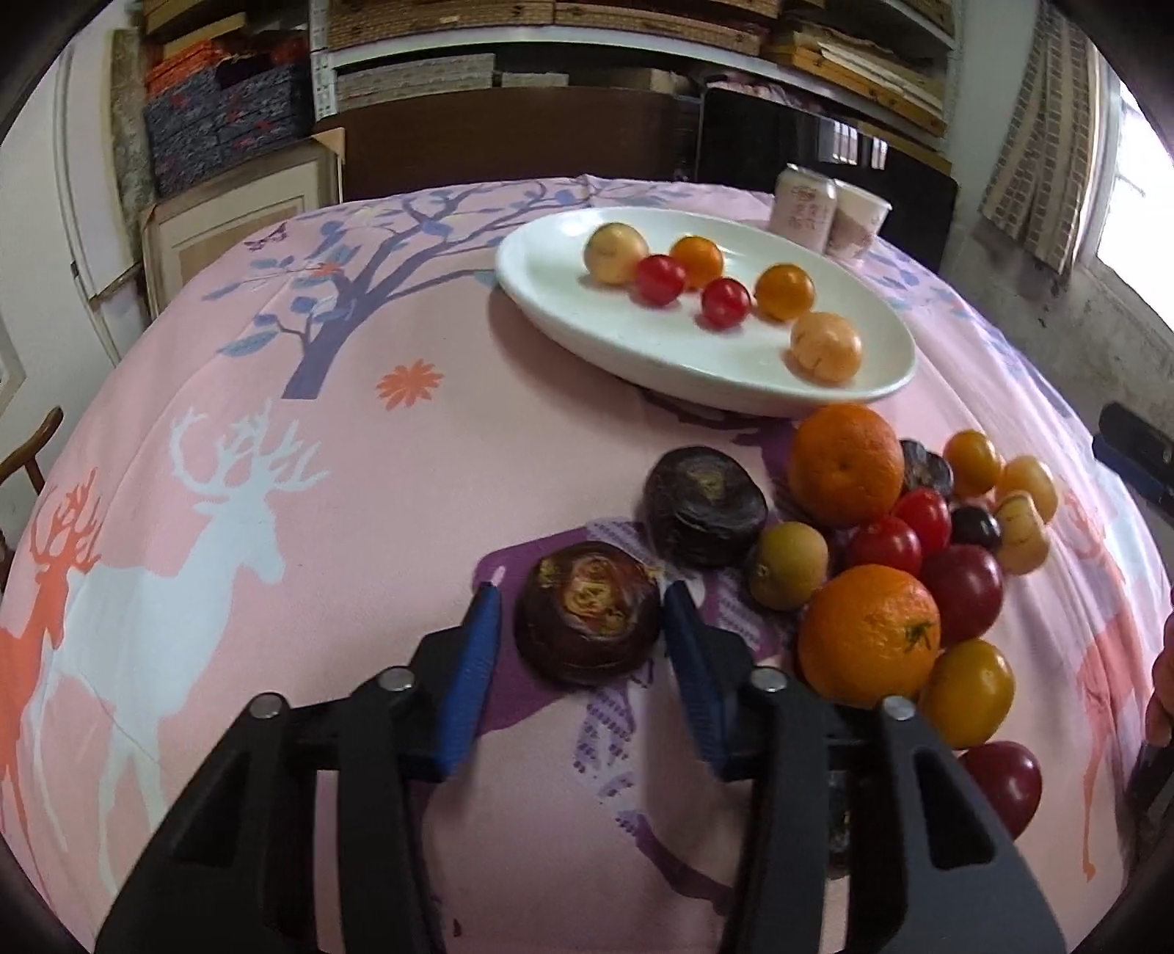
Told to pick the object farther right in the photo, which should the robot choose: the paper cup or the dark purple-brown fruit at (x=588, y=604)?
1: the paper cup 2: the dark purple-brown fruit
1
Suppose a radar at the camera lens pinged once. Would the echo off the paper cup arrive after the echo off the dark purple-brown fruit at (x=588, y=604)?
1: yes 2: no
1
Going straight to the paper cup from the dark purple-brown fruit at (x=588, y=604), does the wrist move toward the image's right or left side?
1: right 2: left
1
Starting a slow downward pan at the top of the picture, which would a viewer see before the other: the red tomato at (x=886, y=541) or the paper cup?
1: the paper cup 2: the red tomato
1
